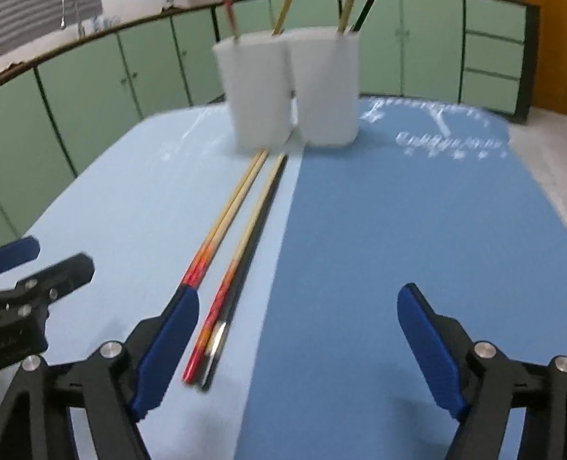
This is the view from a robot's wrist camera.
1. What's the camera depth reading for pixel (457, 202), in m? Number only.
0.225
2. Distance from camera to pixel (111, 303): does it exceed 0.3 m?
nope
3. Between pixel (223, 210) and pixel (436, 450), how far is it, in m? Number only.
0.228
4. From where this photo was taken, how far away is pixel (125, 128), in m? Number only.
1.433
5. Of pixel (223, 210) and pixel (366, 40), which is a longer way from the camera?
pixel (366, 40)
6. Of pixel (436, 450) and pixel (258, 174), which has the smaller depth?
pixel (436, 450)
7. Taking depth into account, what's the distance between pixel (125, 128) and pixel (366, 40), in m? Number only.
1.472
